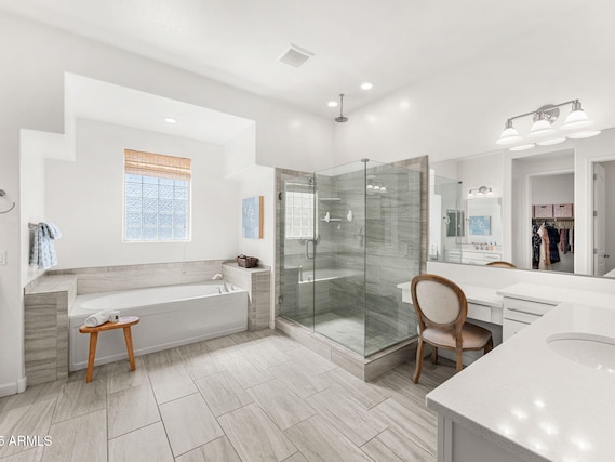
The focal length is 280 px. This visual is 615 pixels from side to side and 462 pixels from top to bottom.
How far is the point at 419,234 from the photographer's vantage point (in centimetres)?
297

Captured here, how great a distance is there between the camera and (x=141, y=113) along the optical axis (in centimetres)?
333

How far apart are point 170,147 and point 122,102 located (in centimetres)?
106

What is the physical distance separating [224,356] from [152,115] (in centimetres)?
288

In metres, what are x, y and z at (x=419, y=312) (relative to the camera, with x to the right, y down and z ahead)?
(0.96, 0.69, 2.33)

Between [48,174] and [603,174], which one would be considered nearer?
[603,174]

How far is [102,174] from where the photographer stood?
3.66 m

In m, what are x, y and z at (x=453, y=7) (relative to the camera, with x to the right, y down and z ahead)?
(1.08, -1.65, 2.00)

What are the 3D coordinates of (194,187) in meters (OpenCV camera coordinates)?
(-1.70, -0.65, 4.28)

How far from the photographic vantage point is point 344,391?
89.1 inches

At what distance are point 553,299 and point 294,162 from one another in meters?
3.04

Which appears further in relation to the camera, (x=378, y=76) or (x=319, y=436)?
(x=378, y=76)

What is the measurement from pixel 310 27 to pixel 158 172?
2885mm

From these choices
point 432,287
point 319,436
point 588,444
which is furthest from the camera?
point 432,287

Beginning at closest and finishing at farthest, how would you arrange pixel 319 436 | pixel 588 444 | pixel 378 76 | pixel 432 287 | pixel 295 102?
pixel 588 444, pixel 319 436, pixel 432 287, pixel 378 76, pixel 295 102

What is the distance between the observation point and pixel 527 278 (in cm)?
221

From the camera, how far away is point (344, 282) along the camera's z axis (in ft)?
10.4

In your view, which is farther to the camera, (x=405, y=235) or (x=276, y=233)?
(x=276, y=233)

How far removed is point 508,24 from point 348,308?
9.61 ft

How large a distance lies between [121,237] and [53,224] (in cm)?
75

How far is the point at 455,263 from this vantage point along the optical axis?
8.82ft

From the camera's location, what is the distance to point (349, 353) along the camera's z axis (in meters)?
2.61

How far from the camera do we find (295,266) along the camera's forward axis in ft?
12.0
